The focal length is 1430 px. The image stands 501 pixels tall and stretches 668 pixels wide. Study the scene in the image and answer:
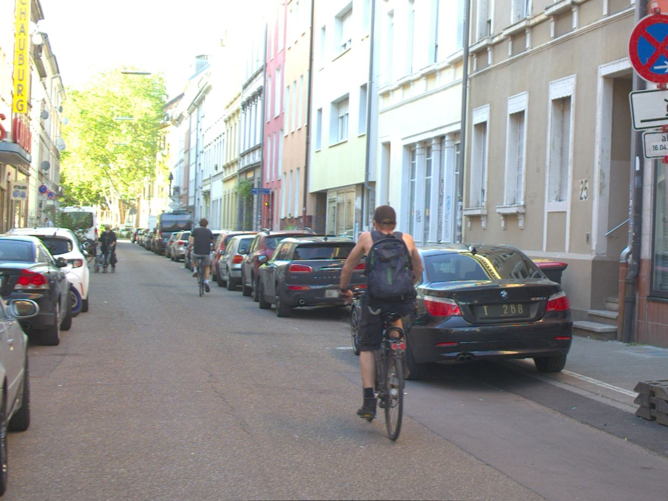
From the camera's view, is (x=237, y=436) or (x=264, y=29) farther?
(x=264, y=29)

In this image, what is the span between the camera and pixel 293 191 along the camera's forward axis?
2253 inches

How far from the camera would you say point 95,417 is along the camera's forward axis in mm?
11745

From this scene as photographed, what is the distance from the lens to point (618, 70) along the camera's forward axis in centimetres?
2090

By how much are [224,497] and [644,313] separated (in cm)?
1212

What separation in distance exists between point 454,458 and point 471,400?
417 centimetres

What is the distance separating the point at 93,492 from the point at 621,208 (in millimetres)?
14037

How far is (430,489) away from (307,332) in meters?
13.6

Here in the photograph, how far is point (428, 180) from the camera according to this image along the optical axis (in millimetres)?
33868

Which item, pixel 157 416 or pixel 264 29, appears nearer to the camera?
pixel 157 416

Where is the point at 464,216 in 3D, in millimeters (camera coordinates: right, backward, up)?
(2826, -31040, 736)

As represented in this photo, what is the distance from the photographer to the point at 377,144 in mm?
39631

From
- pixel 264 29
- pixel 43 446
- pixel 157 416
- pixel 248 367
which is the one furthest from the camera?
pixel 264 29

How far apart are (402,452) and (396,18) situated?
28956 mm

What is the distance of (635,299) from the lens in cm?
1954

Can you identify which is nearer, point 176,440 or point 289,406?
point 176,440

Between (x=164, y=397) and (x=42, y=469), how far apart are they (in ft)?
13.4

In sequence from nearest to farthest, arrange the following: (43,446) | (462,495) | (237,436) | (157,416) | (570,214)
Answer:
(462,495)
(43,446)
(237,436)
(157,416)
(570,214)

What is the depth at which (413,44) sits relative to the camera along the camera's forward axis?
35.9m

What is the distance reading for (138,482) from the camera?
874 cm

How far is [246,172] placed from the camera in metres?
78.7

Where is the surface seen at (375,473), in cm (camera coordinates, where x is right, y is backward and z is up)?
(27, -940, -145)

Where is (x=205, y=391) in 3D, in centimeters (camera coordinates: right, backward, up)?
(-123, -1366, -134)
